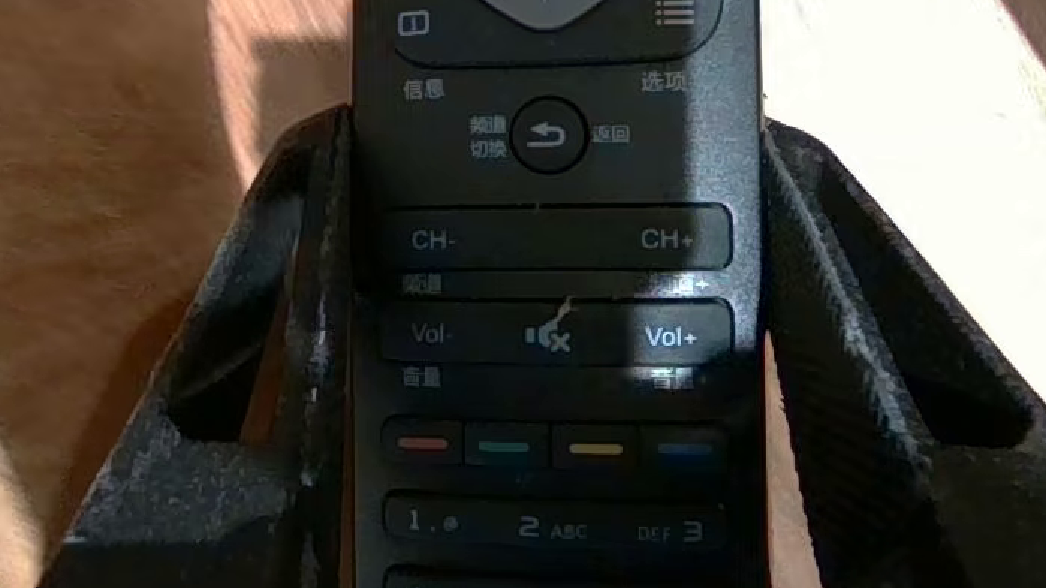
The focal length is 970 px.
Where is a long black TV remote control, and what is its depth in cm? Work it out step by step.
Pixel: (558, 516)
Endpoints: (355, 167), (759, 167)
Span in pixels = 759 - 355 = 404 px
True span: about 3.9 cm
Distance = focal length * true span / span in pixels = 970 * 3.9 / 404 = 9.4 cm
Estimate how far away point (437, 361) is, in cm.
9.4
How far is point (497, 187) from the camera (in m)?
0.094
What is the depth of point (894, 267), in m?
0.079
